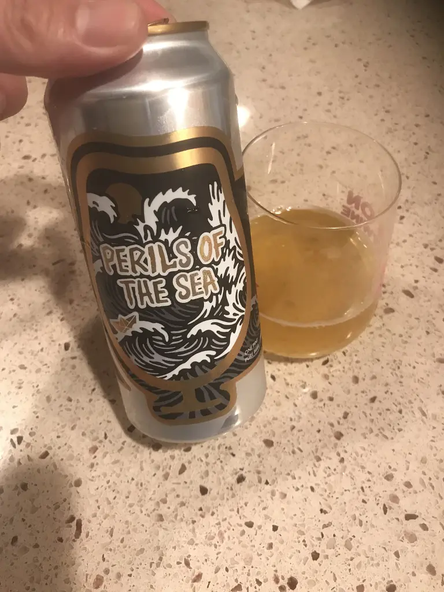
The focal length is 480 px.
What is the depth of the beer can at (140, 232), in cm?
19.5
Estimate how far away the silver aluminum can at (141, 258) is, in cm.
19.5
